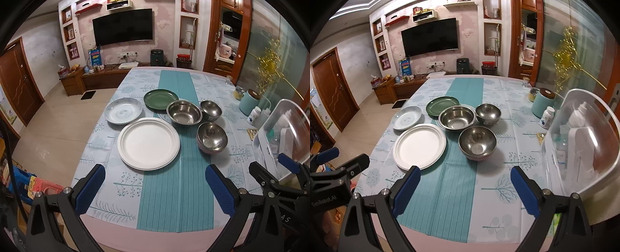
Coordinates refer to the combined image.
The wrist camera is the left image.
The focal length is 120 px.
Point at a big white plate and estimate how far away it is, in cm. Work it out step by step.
Position in the image: (148, 143)
Opposite edges: (117, 143), (180, 143)
Apparent size = 180 - 117 = 63 px
True size ≈ 22.4 cm
Distance from the camera = focal length × true size / apparent size = 120 × 22.4 / 63 = 42.7 cm
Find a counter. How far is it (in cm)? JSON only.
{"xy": [119, 186], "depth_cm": 33.0}
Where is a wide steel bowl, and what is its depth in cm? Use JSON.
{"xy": [184, 113], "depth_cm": 52.1}
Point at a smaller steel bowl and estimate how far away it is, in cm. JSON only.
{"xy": [210, 110], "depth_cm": 50.0}
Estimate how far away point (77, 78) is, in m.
1.742
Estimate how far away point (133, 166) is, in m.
0.363
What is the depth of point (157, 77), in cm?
76.4
